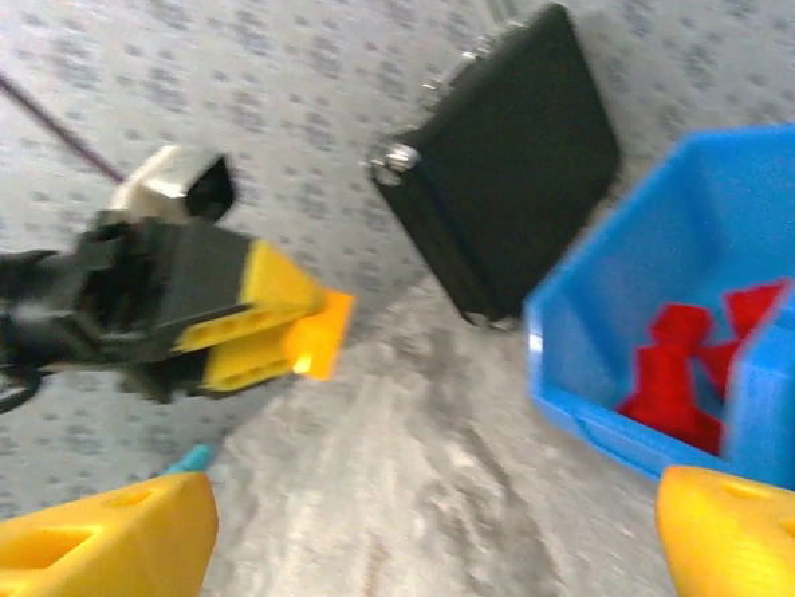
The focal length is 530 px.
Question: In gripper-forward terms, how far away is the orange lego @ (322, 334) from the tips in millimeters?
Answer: The orange lego @ (322, 334) is 139 millimeters ahead.

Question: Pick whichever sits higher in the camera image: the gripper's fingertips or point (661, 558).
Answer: The gripper's fingertips are higher in the camera image.

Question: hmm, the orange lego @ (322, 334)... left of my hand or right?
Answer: My answer: left.

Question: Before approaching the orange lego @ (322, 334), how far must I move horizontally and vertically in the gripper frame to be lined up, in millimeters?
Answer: Go 50 millimeters left and 45 millimeters down.

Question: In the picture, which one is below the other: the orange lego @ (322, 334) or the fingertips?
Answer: In the picture, the fingertips are below the orange lego @ (322, 334).

